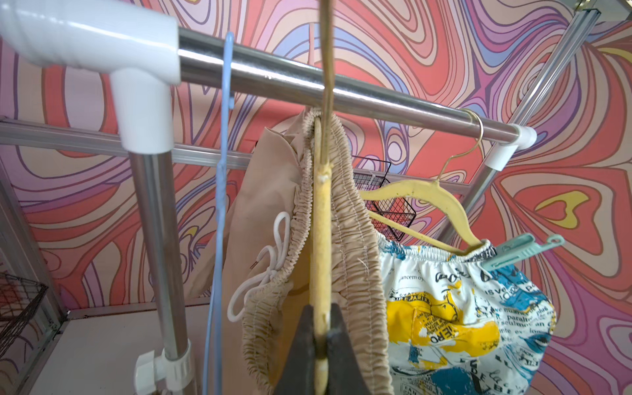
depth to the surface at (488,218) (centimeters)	75.7
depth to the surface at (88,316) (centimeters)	57.3
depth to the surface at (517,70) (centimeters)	61.4
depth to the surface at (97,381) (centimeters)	47.5
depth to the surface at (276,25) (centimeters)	41.9
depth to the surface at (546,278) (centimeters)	60.4
